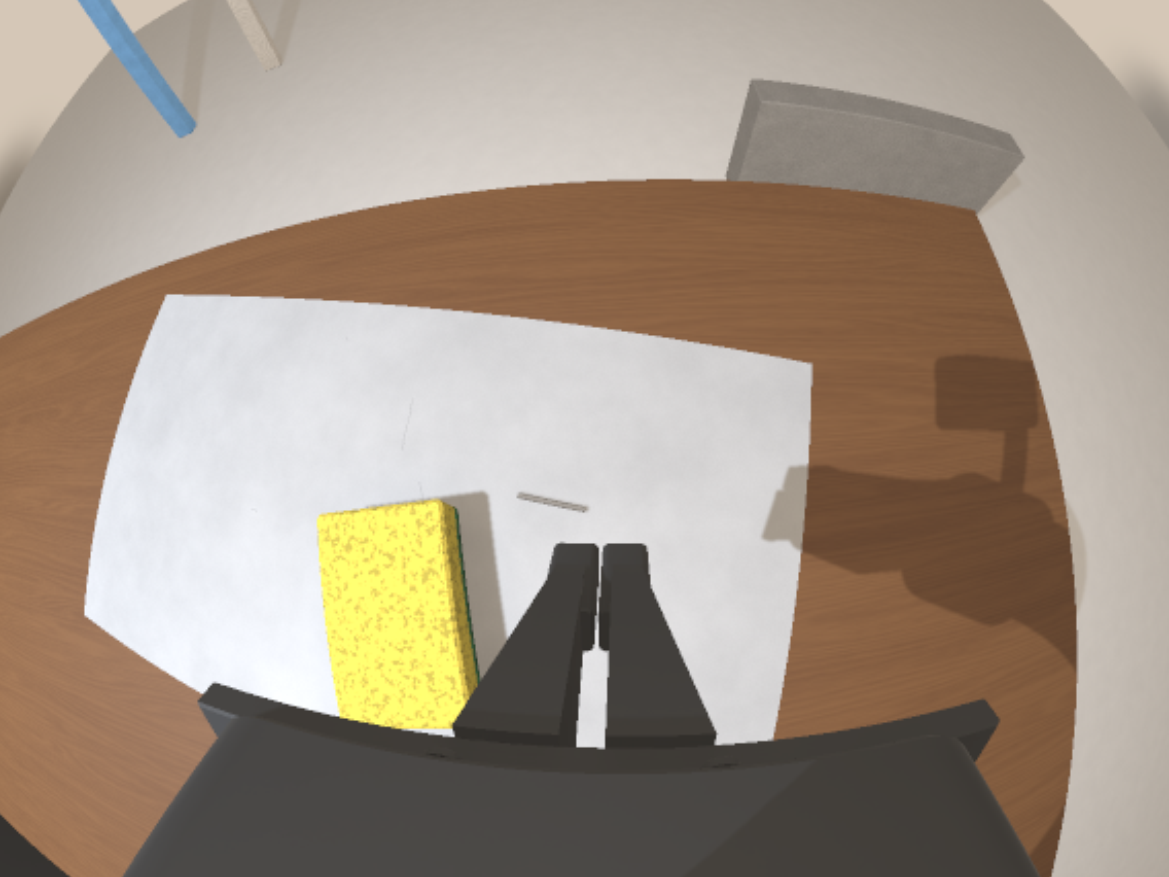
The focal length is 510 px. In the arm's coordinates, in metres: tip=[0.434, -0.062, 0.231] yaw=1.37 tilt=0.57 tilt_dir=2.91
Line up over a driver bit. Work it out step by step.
Driver bit: pixel (550, 503)
Spot straight below the gripper: (605, 569)
Gap right in the picture ~ -0.030 m
Gap up in the picture ~ 0.035 m
Picture right, in the arm's axes = (cos(yaw), sin(yaw)) = (cos(1.37), sin(1.37)) = (0.199, 0.980)
Picture up, in the arm's axes = (-sin(yaw), cos(yaw)) = (-0.980, 0.199)
Move = gap right * picture right + gap up * picture up = -0.030 * (0.199, 0.980) + 0.035 * (-0.980, 0.199) = (-0.040, -0.022) m
Target = tip + move = (0.434, -0.062) + (-0.040, -0.022) = (0.394, -0.084) m
Distance to move = sqrt((-0.040)**2 + (-0.022)**2) = 0.046 m
Lined up before moving (within 0.02 m)? 0.046 >= 0.02, so no
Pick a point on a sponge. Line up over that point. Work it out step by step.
Sponge: pixel (398, 614)
Spot straight below the gripper: (605, 569)
Gap right in the picture ~ -0.102 m
Gap up in the picture ~ -0.027 m
Picture right, in the arm's axes = (cos(yaw), sin(yaw)) = (cos(1.37), sin(1.37)) = (0.199, 0.980)
Picture up, in the arm's axes = (-sin(yaw), cos(yaw)) = (-0.980, 0.199)
Move = gap right * picture right + gap up * picture up = -0.102 * (0.199, 0.980) + (-0.027) * (-0.980, 0.199) = (0.006, -0.105) m
Target = tip + move = (0.434, -0.062) + (0.006, -0.105) = (0.440, -0.167) m
Distance to move = sqrt(0.006**2 + (-0.105)**2) = 0.105 m
Lined up before moving (within 0.02 m)? 0.105 >= 0.02, so no
